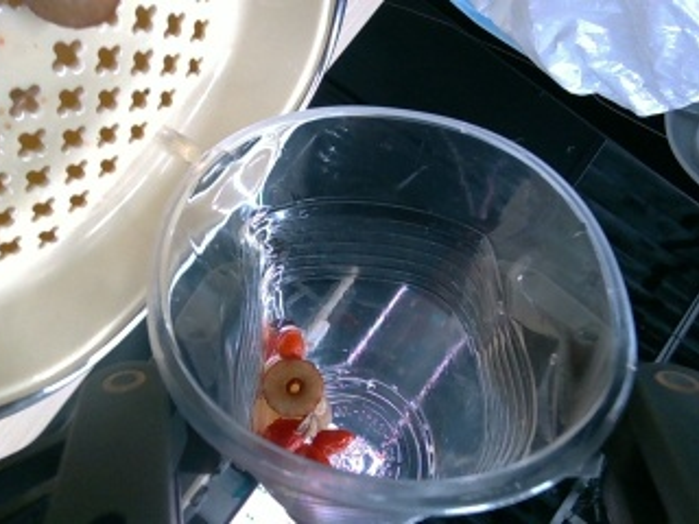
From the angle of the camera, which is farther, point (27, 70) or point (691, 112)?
point (691, 112)

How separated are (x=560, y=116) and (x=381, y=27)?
0.671 metres

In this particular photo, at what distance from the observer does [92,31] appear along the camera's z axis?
0.096m

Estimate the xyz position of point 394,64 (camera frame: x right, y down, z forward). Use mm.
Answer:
(153, -681, 1638)

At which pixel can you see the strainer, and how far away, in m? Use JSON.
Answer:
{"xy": [29, 219], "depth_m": 0.114}

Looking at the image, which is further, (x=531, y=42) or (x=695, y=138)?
(x=695, y=138)

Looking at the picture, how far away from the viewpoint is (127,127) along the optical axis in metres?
0.126

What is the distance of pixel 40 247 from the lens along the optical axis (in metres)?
0.124

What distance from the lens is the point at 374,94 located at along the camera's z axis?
1670mm

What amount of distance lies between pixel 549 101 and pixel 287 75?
5.257 feet

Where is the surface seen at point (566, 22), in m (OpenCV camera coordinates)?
(0.077, -0.085, 0.171)

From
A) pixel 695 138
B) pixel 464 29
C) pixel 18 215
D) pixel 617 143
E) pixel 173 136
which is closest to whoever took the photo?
pixel 18 215

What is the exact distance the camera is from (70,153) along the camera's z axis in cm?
11.3

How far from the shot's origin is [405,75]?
5.343ft

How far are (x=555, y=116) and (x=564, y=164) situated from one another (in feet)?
0.509

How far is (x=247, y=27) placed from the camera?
13.5 centimetres

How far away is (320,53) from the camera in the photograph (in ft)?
0.462

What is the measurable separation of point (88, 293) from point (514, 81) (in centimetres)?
163.9

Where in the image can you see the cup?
(389, 328)
